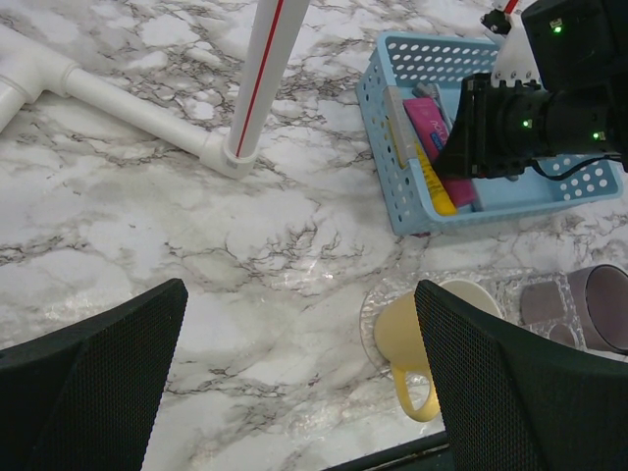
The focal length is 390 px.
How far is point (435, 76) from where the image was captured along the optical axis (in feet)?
1.589

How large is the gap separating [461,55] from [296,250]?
0.311 meters

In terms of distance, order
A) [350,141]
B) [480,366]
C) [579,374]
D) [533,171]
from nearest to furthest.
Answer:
[579,374], [480,366], [350,141], [533,171]

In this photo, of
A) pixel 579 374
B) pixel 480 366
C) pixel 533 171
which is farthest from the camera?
pixel 533 171

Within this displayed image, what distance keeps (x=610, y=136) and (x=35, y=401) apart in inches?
13.88

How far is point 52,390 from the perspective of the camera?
7.6 centimetres

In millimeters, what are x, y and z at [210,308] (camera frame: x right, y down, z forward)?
(-96, 62, 346)

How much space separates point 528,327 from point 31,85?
0.554 meters

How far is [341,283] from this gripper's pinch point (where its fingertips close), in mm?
250

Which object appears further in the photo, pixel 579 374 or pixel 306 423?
pixel 306 423

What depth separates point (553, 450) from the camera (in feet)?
0.218

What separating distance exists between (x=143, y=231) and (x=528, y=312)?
0.428 m

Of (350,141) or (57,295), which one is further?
(350,141)

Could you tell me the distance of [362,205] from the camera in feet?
1.407

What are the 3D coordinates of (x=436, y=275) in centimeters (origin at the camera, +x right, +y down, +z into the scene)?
(13.5, 4.0, 43.7)

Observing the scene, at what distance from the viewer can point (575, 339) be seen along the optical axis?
37.2cm

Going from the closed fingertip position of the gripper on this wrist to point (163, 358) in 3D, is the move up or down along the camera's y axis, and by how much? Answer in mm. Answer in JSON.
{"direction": "down", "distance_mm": 21}

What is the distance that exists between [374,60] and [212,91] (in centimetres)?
17.5

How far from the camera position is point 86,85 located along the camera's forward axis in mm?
335

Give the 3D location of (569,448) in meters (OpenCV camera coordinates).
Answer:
(0.042, 0.035, 0.063)

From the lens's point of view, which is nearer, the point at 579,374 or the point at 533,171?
the point at 579,374

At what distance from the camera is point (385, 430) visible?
37.0cm

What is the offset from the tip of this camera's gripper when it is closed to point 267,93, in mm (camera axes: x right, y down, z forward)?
(-27, -116, 106)

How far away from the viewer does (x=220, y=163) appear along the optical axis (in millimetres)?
357

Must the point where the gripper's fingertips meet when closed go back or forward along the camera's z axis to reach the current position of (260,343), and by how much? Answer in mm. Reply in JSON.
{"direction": "forward", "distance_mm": 203}

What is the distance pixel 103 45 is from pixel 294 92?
19.9cm

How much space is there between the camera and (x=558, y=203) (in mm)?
421
